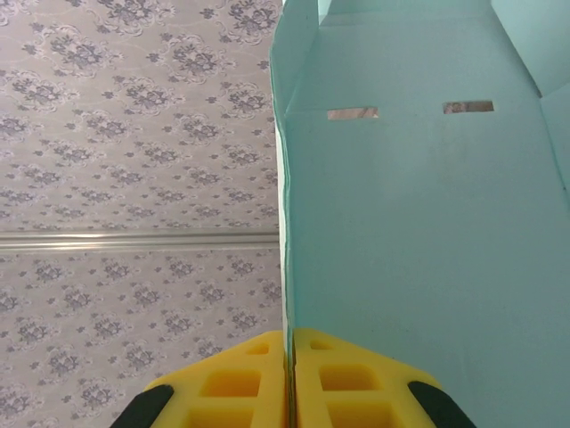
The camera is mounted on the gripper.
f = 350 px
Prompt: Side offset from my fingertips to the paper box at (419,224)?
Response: Right by 2.4 inches

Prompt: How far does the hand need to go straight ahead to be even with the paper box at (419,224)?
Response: Approx. 2.9 inches

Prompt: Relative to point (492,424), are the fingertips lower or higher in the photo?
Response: Higher

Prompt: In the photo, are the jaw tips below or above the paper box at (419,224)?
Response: Below

